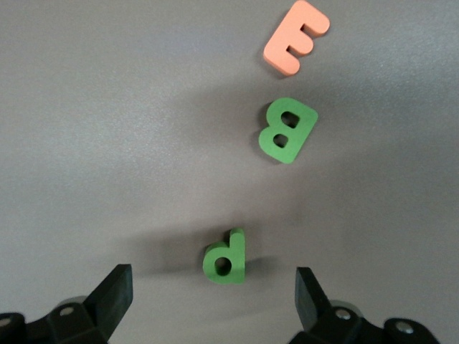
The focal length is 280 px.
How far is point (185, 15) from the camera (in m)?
0.147
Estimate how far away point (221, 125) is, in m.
0.157
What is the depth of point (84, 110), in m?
0.159
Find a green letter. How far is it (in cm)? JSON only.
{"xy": [294, 134], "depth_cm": 14.8}
